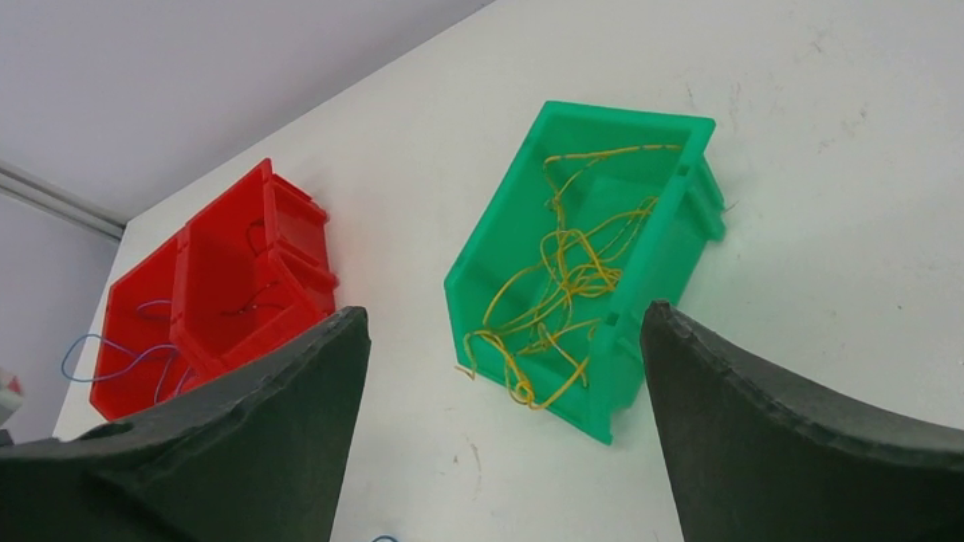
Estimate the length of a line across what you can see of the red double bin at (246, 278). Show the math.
Real size: about 27.3 cm
Edges: (91, 402), (325, 214)
Size in the image = sqrt((325 - 91)^2 + (402 - 214)^2) = 300 px
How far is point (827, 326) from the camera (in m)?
0.312
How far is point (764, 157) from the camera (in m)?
0.378
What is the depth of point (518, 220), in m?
0.384
